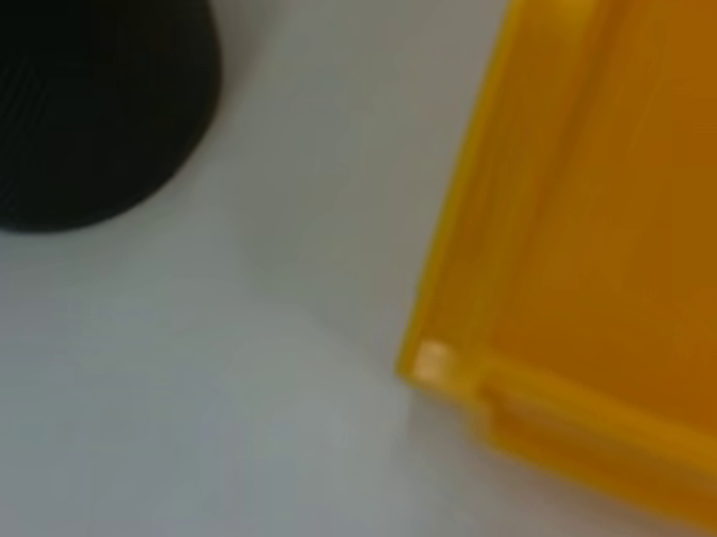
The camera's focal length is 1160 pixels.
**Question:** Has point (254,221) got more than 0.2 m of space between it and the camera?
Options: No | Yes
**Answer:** Yes

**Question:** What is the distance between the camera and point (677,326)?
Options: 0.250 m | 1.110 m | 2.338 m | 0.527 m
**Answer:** 0.250 m

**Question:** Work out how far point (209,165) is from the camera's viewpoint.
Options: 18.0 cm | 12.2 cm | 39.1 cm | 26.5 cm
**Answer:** 26.5 cm

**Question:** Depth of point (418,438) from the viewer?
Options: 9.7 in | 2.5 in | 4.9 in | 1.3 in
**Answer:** 9.7 in

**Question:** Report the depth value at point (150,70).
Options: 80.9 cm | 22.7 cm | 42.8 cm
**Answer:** 22.7 cm

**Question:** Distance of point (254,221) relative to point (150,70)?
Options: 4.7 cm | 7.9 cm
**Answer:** 4.7 cm

